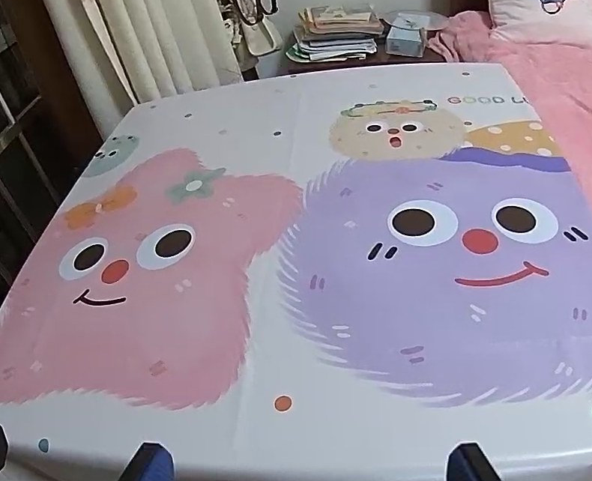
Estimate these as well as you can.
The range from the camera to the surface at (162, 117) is 32.0 inches.
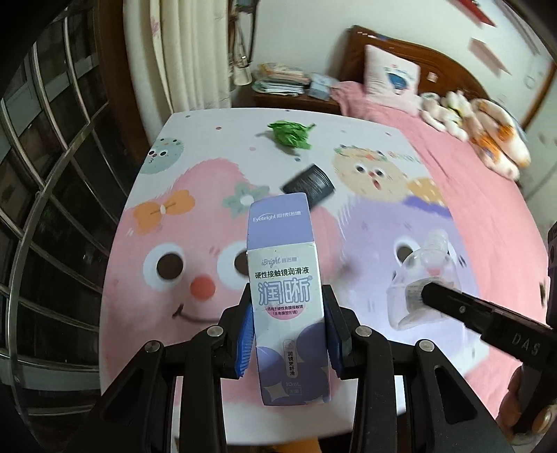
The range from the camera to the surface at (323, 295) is 4.3 inches.
